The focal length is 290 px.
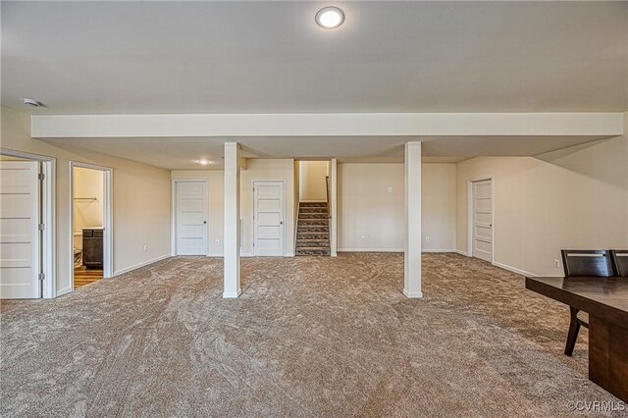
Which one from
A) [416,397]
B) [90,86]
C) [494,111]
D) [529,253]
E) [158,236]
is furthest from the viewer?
[158,236]

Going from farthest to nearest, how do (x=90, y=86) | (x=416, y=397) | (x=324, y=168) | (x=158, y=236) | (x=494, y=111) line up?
1. (x=324, y=168)
2. (x=158, y=236)
3. (x=494, y=111)
4. (x=90, y=86)
5. (x=416, y=397)

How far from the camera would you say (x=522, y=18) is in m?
1.80

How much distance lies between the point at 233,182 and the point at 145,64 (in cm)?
192

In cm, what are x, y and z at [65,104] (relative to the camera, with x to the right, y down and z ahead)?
(-282, -119, 331)

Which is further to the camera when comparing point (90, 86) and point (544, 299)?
point (544, 299)

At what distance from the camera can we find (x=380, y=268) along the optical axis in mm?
5938

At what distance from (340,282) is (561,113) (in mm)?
3784

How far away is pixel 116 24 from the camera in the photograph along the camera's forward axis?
6.04ft

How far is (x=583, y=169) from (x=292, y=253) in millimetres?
5619

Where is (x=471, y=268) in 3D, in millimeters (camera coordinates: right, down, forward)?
(3184, 1200, 5902)

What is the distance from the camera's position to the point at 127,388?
203 cm

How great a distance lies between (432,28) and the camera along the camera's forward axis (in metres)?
1.91

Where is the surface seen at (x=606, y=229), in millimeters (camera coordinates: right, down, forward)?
(3778, 259, 3766)

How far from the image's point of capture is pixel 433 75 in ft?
8.43

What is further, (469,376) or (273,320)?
(273,320)

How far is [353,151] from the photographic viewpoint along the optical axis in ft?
15.7

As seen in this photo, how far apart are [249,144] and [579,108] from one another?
4.15 metres

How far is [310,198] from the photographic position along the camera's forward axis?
1084 centimetres

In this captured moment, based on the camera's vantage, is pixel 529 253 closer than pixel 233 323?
No

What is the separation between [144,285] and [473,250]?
712cm

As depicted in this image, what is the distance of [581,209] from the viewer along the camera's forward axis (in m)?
4.16

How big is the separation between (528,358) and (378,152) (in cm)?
332
